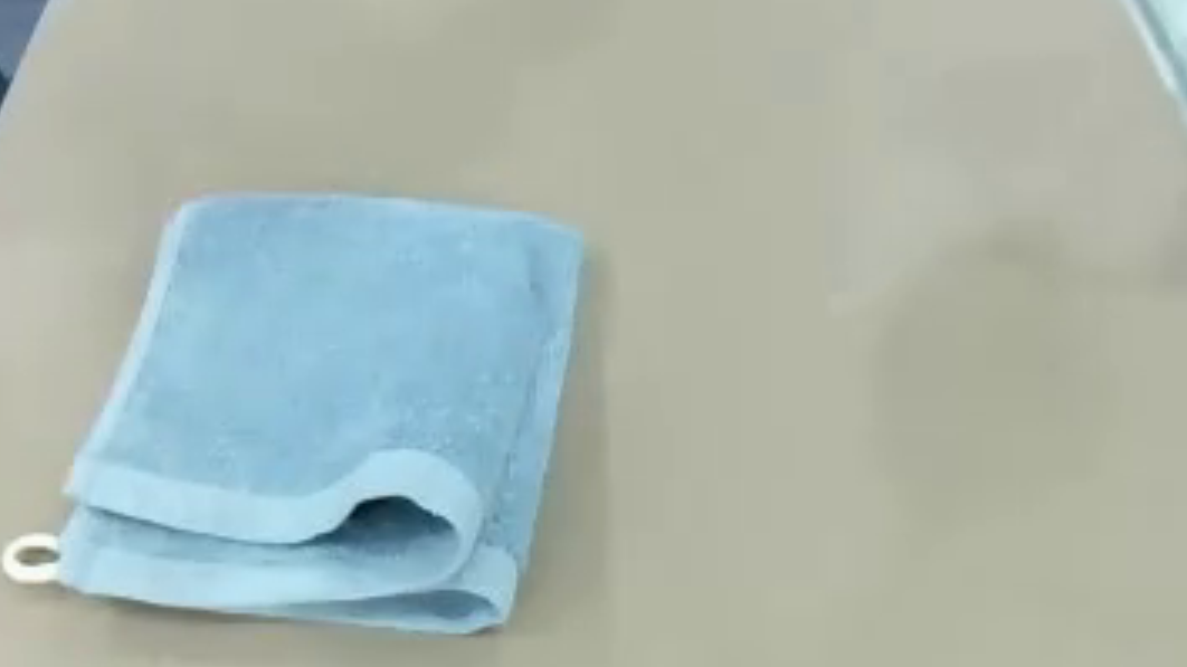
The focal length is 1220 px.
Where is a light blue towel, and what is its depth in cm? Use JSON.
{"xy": [320, 444], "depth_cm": 45.0}
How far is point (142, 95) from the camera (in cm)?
58.3
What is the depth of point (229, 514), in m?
0.43
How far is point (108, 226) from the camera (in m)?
0.53
